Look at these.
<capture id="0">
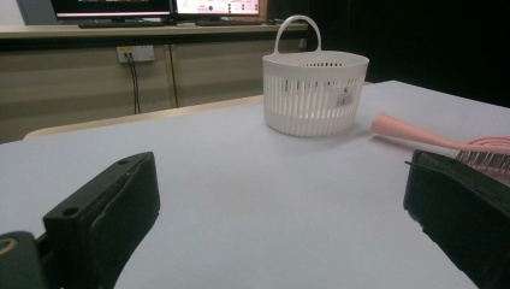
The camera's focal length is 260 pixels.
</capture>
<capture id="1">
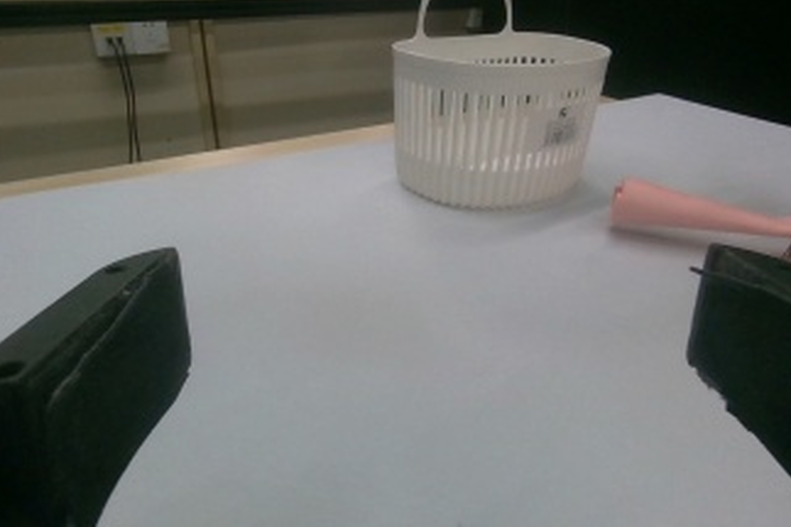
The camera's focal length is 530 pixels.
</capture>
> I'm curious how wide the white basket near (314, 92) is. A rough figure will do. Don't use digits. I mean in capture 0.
Six inches
